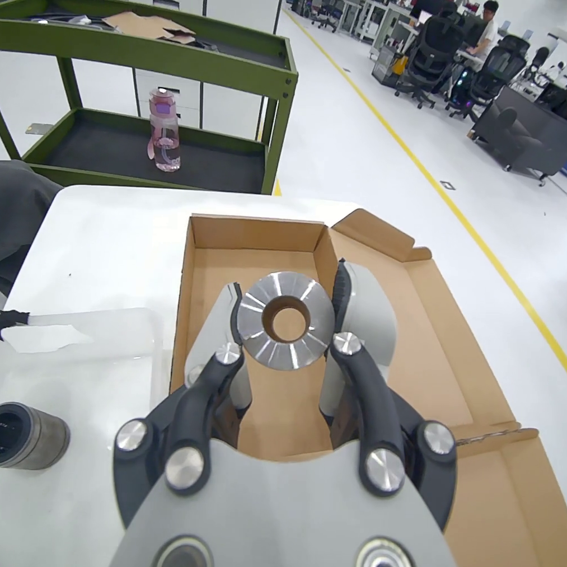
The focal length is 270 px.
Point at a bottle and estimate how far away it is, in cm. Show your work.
Pixel: (163, 146)
Edge pixels: (159, 88), (165, 171)
Span in pixels = √((165 − 159)² + (171 − 88)²) = 83 px
Actual span ≈ 22.2 cm
Distance from the camera = focal length × actual span ÷ span in pixels = 270 × 22.2 ÷ 83 = 72.2 cm
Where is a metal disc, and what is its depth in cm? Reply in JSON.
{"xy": [265, 341], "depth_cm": 11.0}
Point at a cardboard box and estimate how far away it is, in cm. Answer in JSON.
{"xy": [511, 534], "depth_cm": 28.5}
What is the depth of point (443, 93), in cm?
388.3
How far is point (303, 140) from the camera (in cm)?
203.0
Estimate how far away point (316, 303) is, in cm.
11.5
